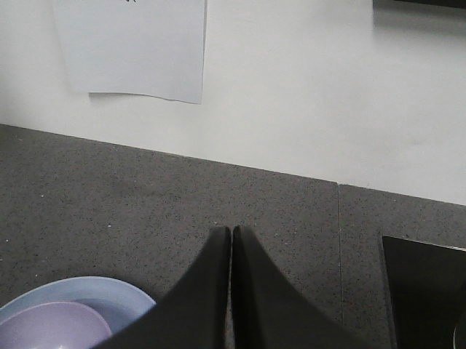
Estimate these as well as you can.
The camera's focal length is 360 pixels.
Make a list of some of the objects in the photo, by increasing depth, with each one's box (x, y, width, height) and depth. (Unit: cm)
purple bowl: [0, 302, 111, 47]; 36.8 cm
light blue plate: [0, 276, 156, 58]; 40.2 cm
white paper sheet: [53, 0, 152, 103]; 52.0 cm

